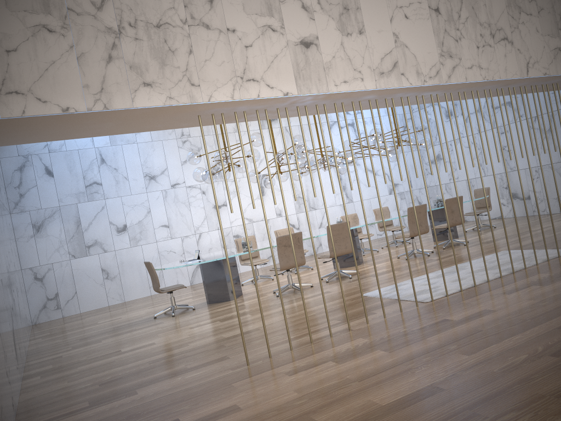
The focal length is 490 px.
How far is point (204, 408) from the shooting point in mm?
3789

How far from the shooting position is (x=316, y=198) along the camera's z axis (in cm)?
1414

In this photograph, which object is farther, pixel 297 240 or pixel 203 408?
pixel 297 240

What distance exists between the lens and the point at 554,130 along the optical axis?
11.9 m

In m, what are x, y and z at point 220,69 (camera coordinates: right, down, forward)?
(-0.56, -1.31, 4.52)

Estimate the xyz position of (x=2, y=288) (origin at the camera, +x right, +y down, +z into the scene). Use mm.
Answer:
(-3219, 898, 5625)

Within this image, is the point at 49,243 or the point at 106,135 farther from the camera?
the point at 49,243

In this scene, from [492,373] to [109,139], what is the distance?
34.4 feet

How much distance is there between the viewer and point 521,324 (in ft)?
14.1

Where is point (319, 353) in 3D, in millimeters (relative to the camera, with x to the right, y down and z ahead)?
(370, 1353, 4587)

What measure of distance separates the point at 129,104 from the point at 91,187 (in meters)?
8.01

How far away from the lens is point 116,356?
20.1 ft

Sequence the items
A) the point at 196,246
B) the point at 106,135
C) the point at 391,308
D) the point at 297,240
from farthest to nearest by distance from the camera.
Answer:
the point at 196,246 > the point at 297,240 > the point at 391,308 > the point at 106,135

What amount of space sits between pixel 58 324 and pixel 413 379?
28.1 feet

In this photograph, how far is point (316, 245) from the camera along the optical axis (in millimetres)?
13995

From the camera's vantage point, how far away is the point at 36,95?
150 inches

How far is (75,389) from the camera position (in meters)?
5.01

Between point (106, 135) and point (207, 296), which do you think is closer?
point (106, 135)

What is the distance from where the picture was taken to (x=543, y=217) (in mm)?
11848

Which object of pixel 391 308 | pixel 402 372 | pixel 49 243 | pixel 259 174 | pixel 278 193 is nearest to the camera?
pixel 402 372

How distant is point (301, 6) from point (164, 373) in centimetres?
400

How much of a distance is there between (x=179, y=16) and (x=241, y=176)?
8.82 m

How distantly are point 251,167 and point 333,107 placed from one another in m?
7.58
